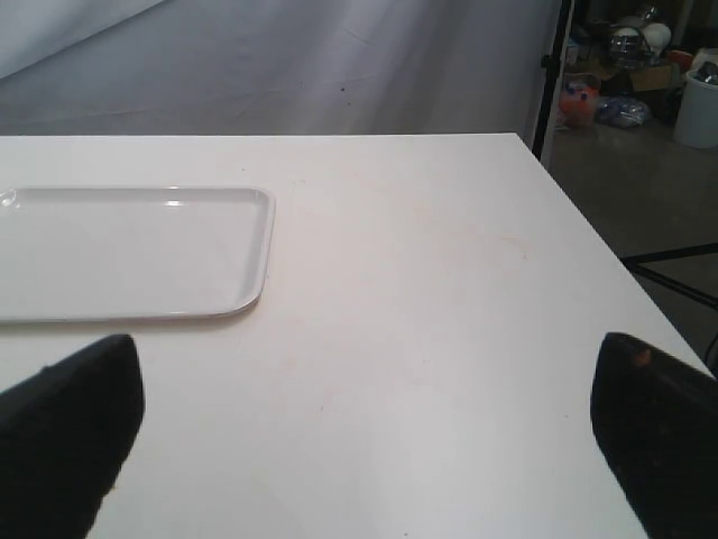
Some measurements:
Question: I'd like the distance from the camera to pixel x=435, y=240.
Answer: 51 centimeters.

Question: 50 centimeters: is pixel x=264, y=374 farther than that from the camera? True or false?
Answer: False.

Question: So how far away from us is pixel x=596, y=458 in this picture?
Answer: 33 centimeters.

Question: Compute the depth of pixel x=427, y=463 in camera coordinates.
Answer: 32 centimeters.

